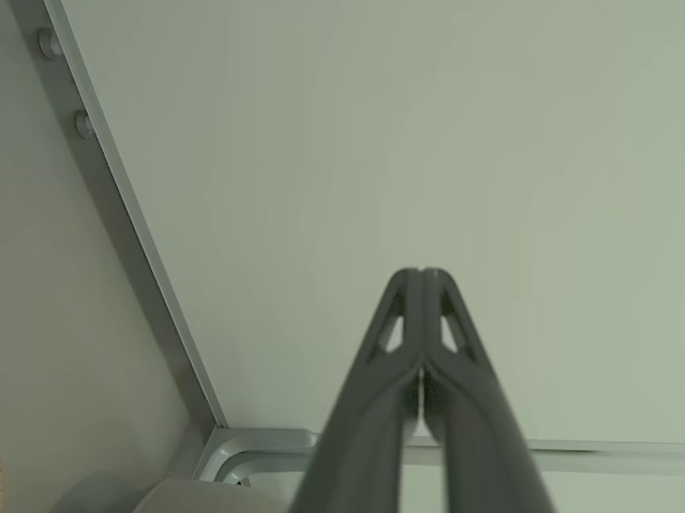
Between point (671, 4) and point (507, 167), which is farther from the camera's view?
point (507, 167)

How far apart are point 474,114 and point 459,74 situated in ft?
0.14

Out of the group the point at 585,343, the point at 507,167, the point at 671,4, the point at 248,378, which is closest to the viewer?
the point at 671,4

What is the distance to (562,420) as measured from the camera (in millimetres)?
745

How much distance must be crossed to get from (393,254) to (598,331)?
0.28m

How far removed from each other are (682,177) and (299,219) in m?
0.44

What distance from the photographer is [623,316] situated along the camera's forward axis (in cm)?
61.8

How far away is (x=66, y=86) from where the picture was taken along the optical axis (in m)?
0.70

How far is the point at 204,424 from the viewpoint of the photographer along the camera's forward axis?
39.12 inches

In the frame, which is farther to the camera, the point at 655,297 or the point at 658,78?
the point at 655,297

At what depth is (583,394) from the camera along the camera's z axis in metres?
0.71

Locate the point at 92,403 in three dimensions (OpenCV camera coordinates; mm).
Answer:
(-331, 197, 736)

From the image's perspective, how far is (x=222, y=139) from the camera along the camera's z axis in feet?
2.06

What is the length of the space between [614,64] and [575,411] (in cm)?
49.4

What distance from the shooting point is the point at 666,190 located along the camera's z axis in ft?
1.71

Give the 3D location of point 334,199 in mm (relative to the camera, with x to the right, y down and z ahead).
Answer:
(-7, -69, 640)

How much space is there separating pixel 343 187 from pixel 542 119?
0.24m

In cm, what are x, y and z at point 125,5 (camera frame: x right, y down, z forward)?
(-22.4, -26.2, 56.8)

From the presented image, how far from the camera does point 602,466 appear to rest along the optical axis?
75.6cm

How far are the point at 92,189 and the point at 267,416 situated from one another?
1.433ft

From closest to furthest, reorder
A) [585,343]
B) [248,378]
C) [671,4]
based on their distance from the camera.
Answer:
[671,4], [585,343], [248,378]

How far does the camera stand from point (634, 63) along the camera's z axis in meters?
0.47

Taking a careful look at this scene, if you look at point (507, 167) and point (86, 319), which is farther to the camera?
point (86, 319)
